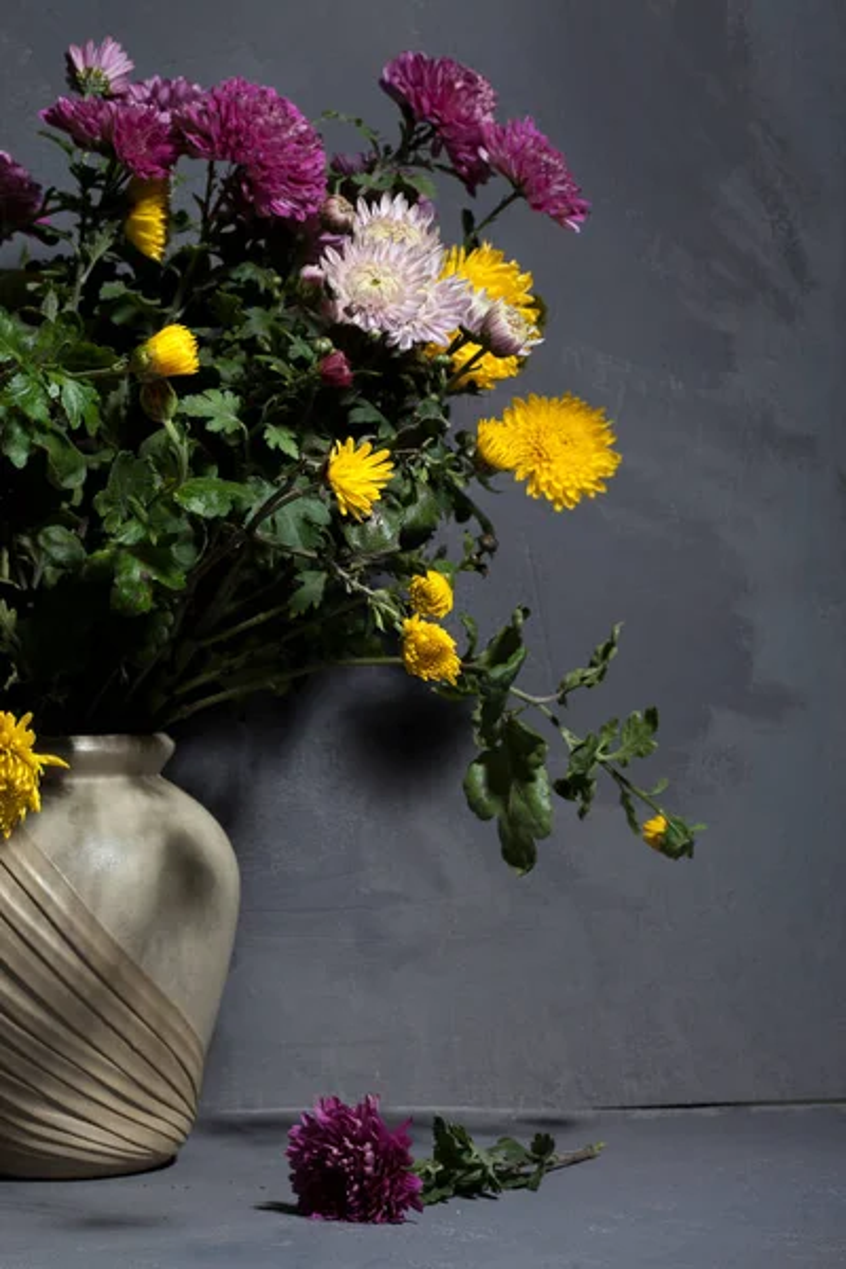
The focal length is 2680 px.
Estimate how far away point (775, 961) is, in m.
1.25
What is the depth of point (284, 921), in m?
1.18
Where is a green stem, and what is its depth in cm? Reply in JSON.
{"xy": [271, 684], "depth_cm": 106.4}
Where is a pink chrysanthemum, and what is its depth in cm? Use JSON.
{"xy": [394, 290], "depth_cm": 100.3}
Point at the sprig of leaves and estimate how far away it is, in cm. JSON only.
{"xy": [489, 1164], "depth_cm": 101.6}
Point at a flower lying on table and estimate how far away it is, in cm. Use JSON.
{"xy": [388, 1168], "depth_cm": 97.3}
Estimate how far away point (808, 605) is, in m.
1.27
